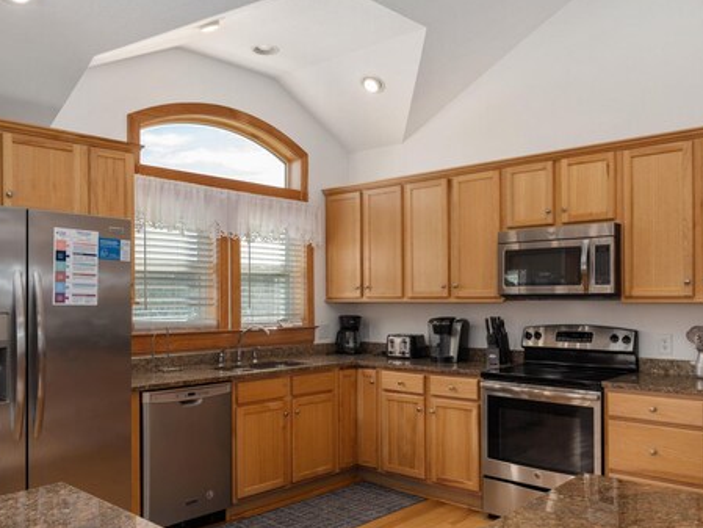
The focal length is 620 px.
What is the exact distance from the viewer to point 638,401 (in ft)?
10.9

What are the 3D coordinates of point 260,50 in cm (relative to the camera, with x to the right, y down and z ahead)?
(-66, -153, 453)

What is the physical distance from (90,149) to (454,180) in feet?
8.03

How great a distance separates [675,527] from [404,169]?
4.19 m

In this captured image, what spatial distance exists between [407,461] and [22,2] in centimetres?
356

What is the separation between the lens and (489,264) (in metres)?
4.30

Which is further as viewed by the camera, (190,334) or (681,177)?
(190,334)

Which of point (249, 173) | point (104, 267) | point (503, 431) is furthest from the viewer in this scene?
point (249, 173)

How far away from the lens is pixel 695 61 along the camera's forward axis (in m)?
3.78

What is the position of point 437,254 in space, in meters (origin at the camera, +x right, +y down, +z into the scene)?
(0.64, -0.07, 4.60)

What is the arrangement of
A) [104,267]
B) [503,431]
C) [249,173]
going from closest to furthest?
[104,267] < [503,431] < [249,173]

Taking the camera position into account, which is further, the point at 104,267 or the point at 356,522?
the point at 356,522

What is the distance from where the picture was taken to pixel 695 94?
12.4 feet

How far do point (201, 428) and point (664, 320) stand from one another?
2.92 m

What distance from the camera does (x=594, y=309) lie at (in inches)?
161

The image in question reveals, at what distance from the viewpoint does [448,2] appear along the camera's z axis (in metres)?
3.88

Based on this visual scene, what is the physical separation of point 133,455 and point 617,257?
9.93 ft

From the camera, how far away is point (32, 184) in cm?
324

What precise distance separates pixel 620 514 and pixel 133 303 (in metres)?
3.47

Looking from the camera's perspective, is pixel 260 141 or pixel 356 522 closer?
pixel 356 522

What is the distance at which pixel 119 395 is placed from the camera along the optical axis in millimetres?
3162

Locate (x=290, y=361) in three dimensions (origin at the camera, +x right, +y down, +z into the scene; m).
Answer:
(-0.48, 0.76, 4.78)

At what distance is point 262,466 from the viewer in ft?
13.3
